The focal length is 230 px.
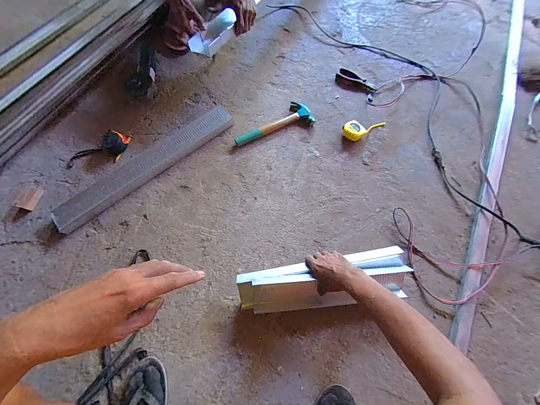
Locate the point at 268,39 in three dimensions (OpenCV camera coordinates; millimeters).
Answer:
(-7, -644, 926)

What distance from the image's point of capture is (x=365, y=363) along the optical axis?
1.869 feet

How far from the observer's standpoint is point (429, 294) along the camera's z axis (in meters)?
0.62

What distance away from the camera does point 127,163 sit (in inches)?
29.09

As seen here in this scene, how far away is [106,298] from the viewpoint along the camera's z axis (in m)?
0.23

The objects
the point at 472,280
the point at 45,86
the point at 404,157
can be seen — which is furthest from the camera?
the point at 45,86

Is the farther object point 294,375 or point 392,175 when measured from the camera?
point 392,175

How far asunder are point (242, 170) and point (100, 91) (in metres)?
0.59

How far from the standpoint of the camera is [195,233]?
0.68m

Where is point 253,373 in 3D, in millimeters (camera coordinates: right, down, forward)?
(-39, 410, 562)

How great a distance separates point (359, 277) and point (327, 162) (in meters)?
0.40

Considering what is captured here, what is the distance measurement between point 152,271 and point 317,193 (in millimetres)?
535

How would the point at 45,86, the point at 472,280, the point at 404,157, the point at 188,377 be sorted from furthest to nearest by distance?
the point at 45,86 → the point at 404,157 → the point at 472,280 → the point at 188,377

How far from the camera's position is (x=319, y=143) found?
30.38 inches

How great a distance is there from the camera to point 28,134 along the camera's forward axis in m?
0.77

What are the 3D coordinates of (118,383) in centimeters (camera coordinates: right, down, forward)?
(-35.8, 42.6, 55.3)

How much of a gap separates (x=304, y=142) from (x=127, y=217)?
1.955 ft

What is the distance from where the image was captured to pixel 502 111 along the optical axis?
74.1 cm

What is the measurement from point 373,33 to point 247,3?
0.53m

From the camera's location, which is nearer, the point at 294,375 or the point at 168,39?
the point at 294,375

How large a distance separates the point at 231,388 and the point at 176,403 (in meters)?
0.12

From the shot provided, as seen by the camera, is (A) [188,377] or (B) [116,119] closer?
(A) [188,377]

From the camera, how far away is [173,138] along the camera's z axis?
30.08 inches
